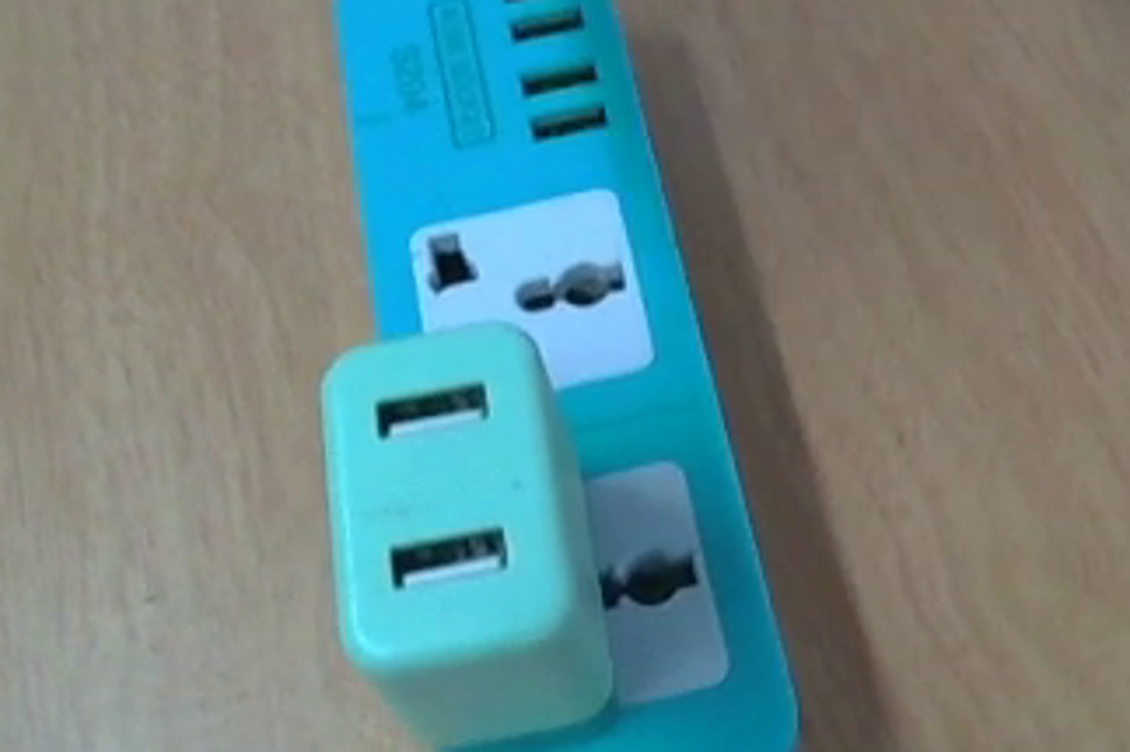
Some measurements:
If the camera focused exactly on the power strip, would the green USB charger be blurred because it lies in front of the focus or behind the focus?
in front of the focus
Does the power strip fail to be farther from the camera than the green USB charger?
no
